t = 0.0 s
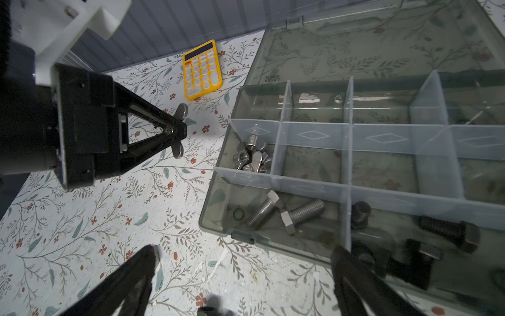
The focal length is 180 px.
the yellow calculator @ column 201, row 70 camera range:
38.3 cm
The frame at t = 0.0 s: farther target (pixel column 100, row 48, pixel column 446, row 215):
pixel column 100, row 48
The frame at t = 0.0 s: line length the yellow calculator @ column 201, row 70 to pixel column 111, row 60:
42.2 cm
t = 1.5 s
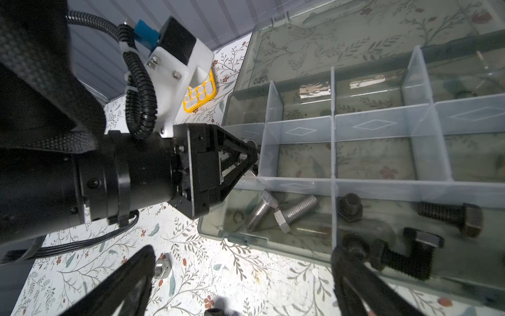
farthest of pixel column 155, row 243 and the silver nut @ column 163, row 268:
pixel column 155, row 243
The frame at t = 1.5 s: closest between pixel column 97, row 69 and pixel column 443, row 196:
pixel column 443, row 196
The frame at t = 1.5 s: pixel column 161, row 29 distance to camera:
14.4 cm
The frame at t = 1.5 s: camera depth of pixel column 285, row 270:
19.7 cm
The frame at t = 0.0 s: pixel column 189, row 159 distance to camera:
30.8 cm
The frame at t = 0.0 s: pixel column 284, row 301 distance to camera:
18.5 cm
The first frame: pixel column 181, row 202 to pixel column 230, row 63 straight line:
28.5 cm
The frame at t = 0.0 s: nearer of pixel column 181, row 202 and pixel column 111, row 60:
pixel column 181, row 202
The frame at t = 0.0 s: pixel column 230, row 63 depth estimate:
38.5 cm
